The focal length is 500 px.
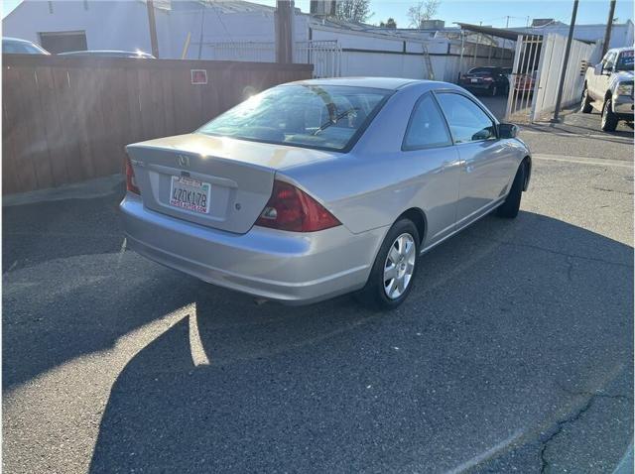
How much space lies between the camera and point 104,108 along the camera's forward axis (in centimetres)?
689

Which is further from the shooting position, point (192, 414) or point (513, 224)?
point (513, 224)

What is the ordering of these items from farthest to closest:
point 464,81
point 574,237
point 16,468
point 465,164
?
point 464,81, point 574,237, point 465,164, point 16,468

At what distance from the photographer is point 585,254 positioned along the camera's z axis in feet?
15.7

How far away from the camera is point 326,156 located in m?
3.04

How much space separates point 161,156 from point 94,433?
5.39 feet

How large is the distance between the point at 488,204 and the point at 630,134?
10.4m

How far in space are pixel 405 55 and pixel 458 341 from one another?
2590cm

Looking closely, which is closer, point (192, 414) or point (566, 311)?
point (192, 414)

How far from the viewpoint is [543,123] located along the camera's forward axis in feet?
47.9

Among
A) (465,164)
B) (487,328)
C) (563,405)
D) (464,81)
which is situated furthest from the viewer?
(464,81)

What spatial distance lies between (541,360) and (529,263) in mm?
1672

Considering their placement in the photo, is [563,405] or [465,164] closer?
[563,405]

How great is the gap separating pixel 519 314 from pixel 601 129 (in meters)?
12.1

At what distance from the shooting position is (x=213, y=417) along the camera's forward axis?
8.30 feet

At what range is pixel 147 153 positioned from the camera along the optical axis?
3.27m

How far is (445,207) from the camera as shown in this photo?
399 cm

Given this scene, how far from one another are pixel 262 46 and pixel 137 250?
16.1 m

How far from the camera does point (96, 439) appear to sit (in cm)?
238

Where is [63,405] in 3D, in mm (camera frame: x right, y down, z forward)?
(-1313, 871, 2615)

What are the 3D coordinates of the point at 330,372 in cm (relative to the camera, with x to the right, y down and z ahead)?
(8, 78, 291)

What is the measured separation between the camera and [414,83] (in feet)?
13.0

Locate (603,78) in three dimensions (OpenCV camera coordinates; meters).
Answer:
(7.92, -4.38, 13.96)
